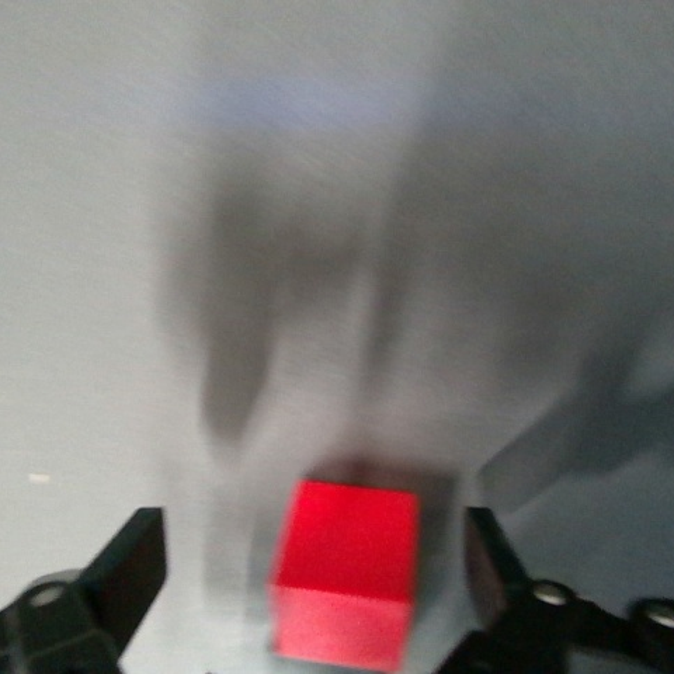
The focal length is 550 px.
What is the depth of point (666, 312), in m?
0.112
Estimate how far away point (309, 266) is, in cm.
12.1
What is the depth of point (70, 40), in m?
0.105
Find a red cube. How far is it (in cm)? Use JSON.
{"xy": [346, 562], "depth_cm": 13.3}
